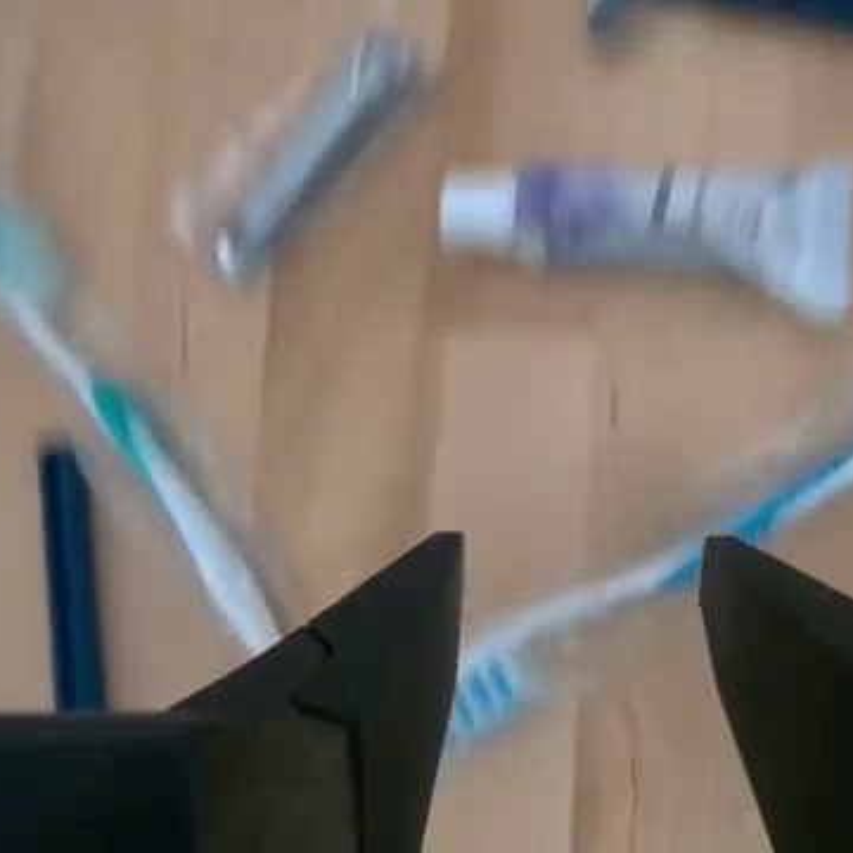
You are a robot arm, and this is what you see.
1. Would shifting the teal toothbrush at pixel (129, 451) to the left, in the camera's view, reduce its clearance from the wrapped blue toothbrush at pixel (768, 496)? Format: JSON
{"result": "no"}
2. Would 'it's to the right of the teal toothbrush at pixel (129, 451)' be a correct hint for locating the wrapped blue toothbrush at pixel (768, 496) in this photo? Format: JSON
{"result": "yes"}
3. Printing this photo line by line beginning at the top, would the toothpaste tube at pixel (650, 214) start printing later than the wrapped blue toothbrush at pixel (768, 496)? Format: JSON
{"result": "no"}
4. Looking at this photo's reflection in a mirror, which side of the picture is the toothpaste tube at pixel (650, 214) on, right or left? Format: JSON
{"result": "left"}
5. If pixels are streamed from the bottom row upward, does the toothpaste tube at pixel (650, 214) arrive before the wrapped blue toothbrush at pixel (768, 496)? Format: JSON
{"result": "no"}
